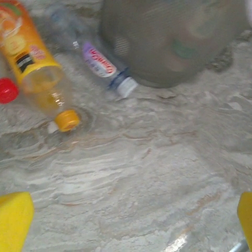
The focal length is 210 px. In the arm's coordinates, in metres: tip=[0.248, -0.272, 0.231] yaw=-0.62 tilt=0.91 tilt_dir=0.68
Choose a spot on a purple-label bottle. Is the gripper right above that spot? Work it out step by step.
Purple-label bottle: pixel (101, 63)
Going straight down, the gripper lands at: (85, 212)
Error right in the picture ≈ -0.001 m
Error up in the picture ≈ 0.206 m
Picture right, in the arm's axes = (cos(yaw), sin(yaw)) = (cos(-0.62), sin(-0.62)) = (0.814, -0.581)
Picture up, in the arm's axes = (-sin(yaw), cos(yaw)) = (0.581, 0.814)
Move = error right · picture right + error up · picture up = -0.001 · (0.814, -0.581) + 0.206 · (0.581, 0.814) = (0.119, 0.168) m
New position = tip + move = (0.248, -0.272) + (0.119, 0.168) = (0.367, -0.104) m
Distance to move = √(0.119² + 0.168²) = 0.206 m
Lined up (within 0.02 m)? 0.206 ≥ 0.02, so no
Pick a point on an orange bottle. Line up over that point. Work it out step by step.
Orange bottle: pixel (28, 58)
Going straight down, the gripper lands at: (85, 212)
Error right in the picture ≈ -0.098 m
Error up in the picture ≈ 0.182 m
Picture right, in the arm's axes = (cos(yaw), sin(yaw)) = (cos(-0.62), sin(-0.62)) = (0.814, -0.581)
Picture up, in the arm's axes = (-sin(yaw), cos(yaw)) = (0.581, 0.814)
Move = error right · picture right + error up · picture up = -0.098 · (0.814, -0.581) + 0.182 · (0.581, 0.814) = (0.026, 0.205) m
New position = tip + move = (0.248, -0.272) + (0.026, 0.205) = (0.274, -0.067) m
Distance to move = √(0.026² + 0.205²) = 0.207 m
Lined up to begin with (within 0.02 m)? 0.207 ≥ 0.02, so no
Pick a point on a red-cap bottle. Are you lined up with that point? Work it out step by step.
Red-cap bottle: pixel (3, 90)
Going straight down, the gripper lands at: (85, 212)
Error right in the picture ≈ -0.121 m
Error up in the picture ≈ 0.138 m
Picture right, in the arm's axes = (cos(yaw), sin(yaw)) = (cos(-0.62), sin(-0.62)) = (0.814, -0.581)
Picture up, in the arm's axes = (-sin(yaw), cos(yaw)) = (0.581, 0.814)
Move = error right · picture right + error up · picture up = -0.121 · (0.814, -0.581) + 0.138 · (0.581, 0.814) = (-0.018, 0.183) m
New position = tip + move = (0.248, -0.272) + (-0.018, 0.183) = (0.230, -0.089) m
Distance to move = √((-0.018)² + 0.183²) = 0.184 m
Lined up (within 0.02 m)? 0.184 ≥ 0.02, so no
